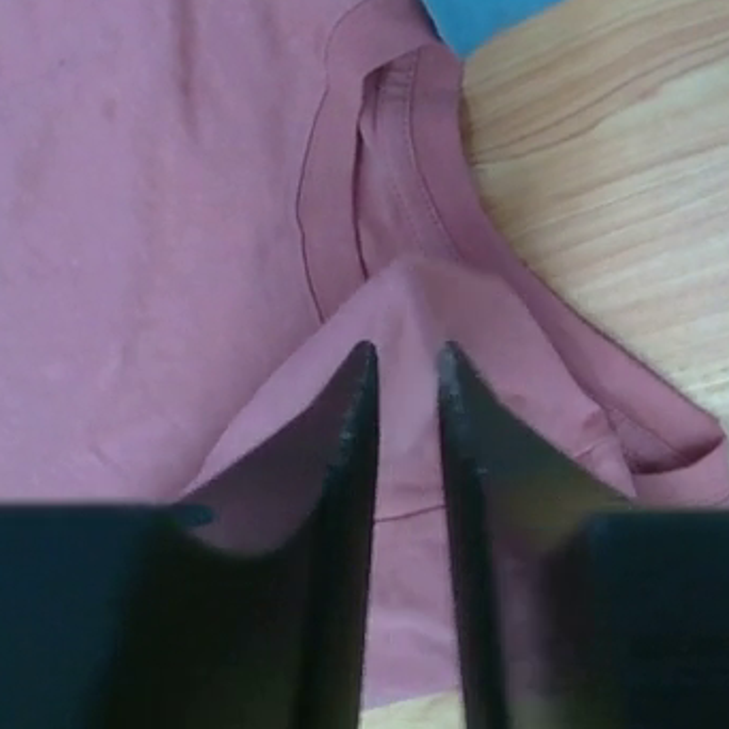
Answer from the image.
> Tell me whether the jaws would still fall short of the shirt @ (20, 131) once pushed 30 centimeters along their axis. Answer yes or no.
No
> how far is the shirt @ (20, 131) off the gripper centerline, left or right? Report lengths in cm. Round it.
14 to the left
